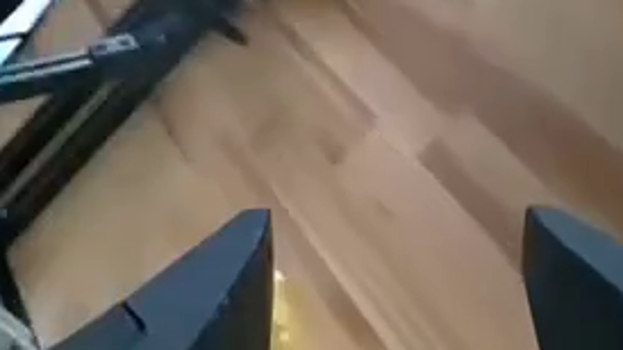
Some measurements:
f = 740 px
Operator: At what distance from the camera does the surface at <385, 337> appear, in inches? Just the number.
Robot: 17.5
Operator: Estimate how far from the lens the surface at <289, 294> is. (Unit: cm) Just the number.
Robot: 48.6
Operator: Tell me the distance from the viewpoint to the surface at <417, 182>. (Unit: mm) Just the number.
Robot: 461
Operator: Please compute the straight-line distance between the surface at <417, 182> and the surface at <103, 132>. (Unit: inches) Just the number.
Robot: 11.4
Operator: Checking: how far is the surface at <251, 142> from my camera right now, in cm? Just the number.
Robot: 54.0
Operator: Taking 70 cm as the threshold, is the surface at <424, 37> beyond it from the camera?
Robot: No.
